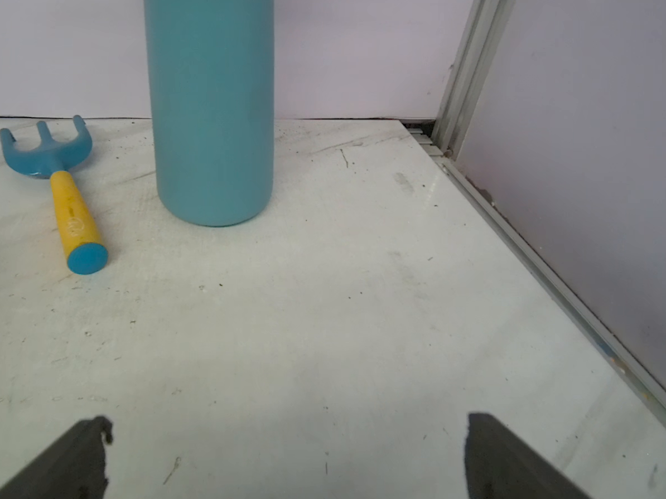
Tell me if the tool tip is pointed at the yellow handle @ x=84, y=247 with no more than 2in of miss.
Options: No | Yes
No
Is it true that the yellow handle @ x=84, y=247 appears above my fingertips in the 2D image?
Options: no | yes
yes
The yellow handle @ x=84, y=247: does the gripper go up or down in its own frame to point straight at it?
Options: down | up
down
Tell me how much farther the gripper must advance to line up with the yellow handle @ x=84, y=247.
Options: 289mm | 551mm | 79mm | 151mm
151mm
